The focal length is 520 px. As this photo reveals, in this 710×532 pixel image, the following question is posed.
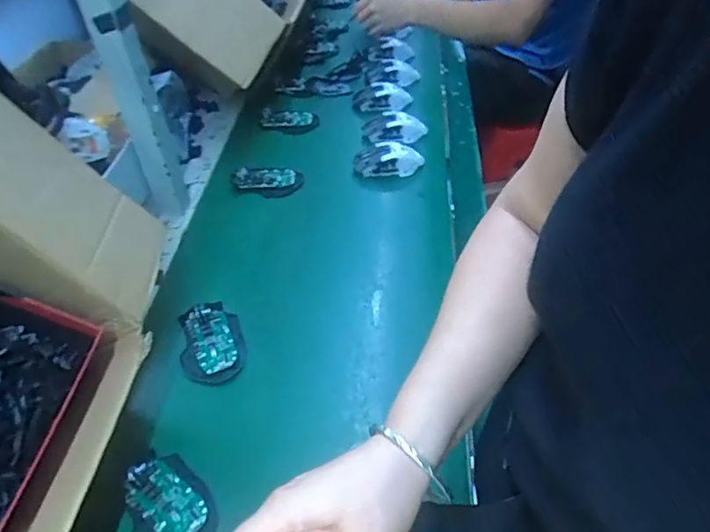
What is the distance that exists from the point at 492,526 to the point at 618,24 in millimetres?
304

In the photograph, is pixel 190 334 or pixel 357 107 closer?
pixel 190 334

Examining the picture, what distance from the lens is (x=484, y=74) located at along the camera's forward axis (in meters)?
1.402

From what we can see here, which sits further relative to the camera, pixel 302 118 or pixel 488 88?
pixel 488 88

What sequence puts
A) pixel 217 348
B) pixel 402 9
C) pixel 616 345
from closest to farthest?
pixel 616 345 < pixel 217 348 < pixel 402 9

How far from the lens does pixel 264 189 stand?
85.6 cm

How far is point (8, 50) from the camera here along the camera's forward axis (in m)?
1.012

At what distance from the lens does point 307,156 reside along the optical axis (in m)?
0.926

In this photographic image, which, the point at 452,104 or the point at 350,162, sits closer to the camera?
the point at 350,162

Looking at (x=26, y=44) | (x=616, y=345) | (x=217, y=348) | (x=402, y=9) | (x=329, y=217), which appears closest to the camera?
(x=616, y=345)

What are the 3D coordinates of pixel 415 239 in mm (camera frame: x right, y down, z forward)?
(98, -44, 852)

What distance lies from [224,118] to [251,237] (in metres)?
0.345

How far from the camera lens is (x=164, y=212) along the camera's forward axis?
2.664 feet

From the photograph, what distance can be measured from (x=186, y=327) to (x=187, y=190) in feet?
0.912

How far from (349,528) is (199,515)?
28.0 centimetres

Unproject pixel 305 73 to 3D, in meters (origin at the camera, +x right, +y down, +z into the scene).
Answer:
(-0.107, -0.414, 1.126)

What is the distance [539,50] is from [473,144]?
1.979ft

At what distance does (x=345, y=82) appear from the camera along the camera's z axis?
1097mm

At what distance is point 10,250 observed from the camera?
0.459m

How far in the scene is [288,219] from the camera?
2.776ft

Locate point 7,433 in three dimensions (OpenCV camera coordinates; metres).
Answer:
(-0.287, 0.138, 0.433)

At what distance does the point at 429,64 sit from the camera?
1.129m

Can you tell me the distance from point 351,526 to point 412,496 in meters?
0.036
